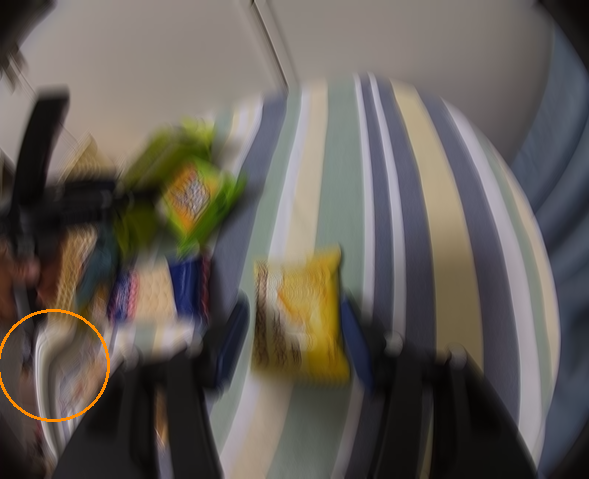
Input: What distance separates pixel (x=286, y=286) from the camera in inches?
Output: 4.8 inches
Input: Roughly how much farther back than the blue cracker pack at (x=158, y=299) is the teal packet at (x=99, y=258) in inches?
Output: 1.2 inches
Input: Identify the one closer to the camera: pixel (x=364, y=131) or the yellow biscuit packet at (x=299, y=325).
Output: The yellow biscuit packet at (x=299, y=325)
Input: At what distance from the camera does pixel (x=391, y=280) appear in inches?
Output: 4.8 inches
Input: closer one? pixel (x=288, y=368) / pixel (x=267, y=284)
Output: Pixel (x=288, y=368)
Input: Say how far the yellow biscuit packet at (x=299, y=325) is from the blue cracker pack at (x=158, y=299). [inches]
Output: 4.0 inches
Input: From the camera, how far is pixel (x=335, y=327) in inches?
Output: 4.2 inches
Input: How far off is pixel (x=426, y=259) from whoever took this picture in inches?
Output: 4.7 inches
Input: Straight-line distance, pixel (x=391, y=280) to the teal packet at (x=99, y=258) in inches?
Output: 10.2 inches
